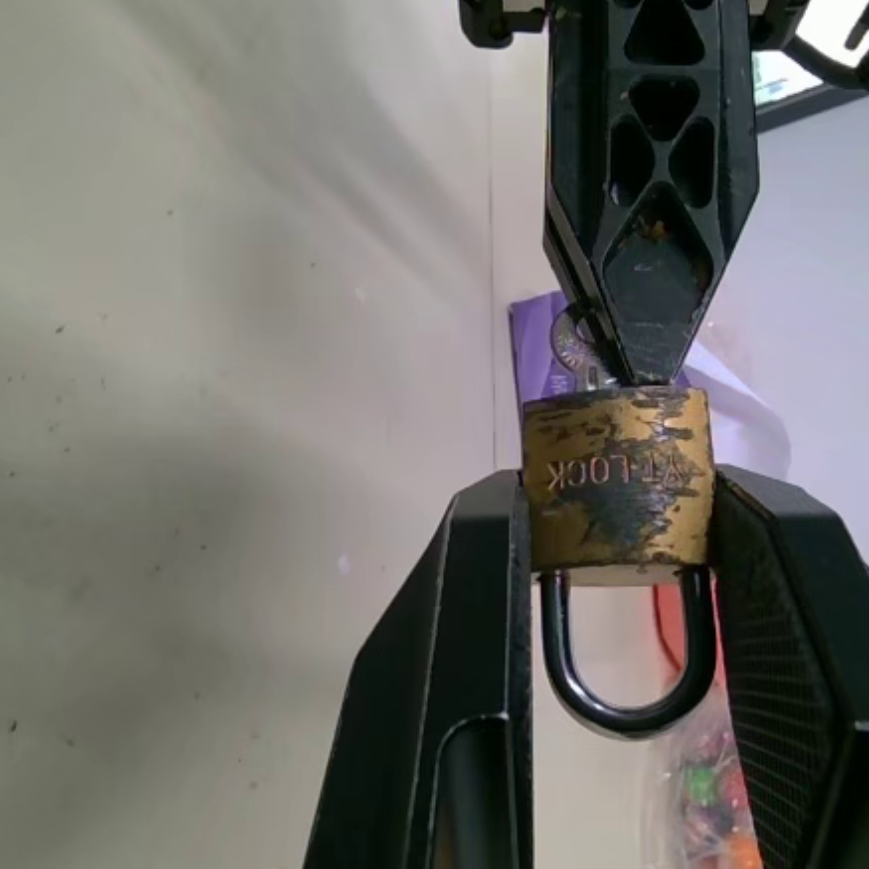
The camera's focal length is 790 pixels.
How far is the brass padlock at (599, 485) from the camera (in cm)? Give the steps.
Real size ≈ 2.2 cm
Edge pixels: (525, 485), (712, 485)
Apparent size = 712 - 525 = 187 px
Distance = focal length * real size / apparent size = 790 * 2.2 / 187 = 9.3 cm
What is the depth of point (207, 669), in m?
0.169
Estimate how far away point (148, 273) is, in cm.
18.4
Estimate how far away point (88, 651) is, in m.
0.146
